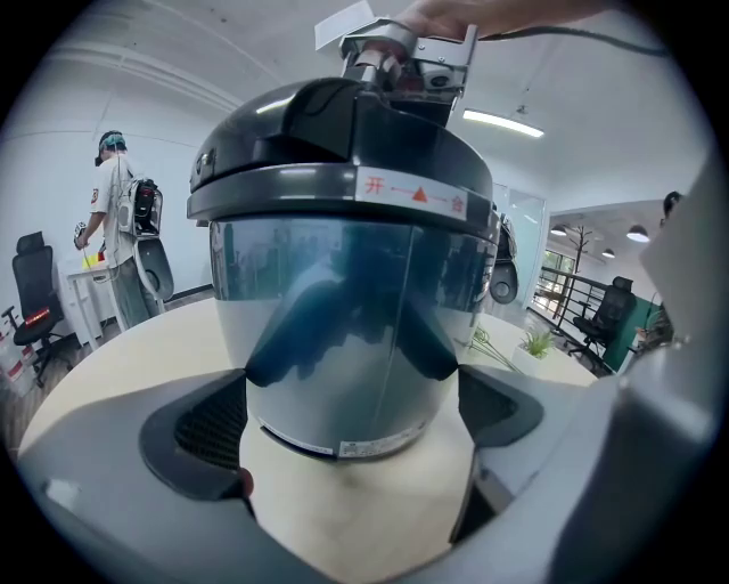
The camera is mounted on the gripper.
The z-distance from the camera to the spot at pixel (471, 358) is 0.272 m.
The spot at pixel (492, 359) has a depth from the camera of 0.264 m.
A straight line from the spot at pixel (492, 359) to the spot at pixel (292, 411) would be 0.341 m long.
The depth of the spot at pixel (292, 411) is 0.105 m.
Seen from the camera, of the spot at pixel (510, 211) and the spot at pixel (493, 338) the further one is the spot at pixel (510, 211).
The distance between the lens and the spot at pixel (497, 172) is 2.562 m.
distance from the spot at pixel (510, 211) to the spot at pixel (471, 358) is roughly 4.158 m
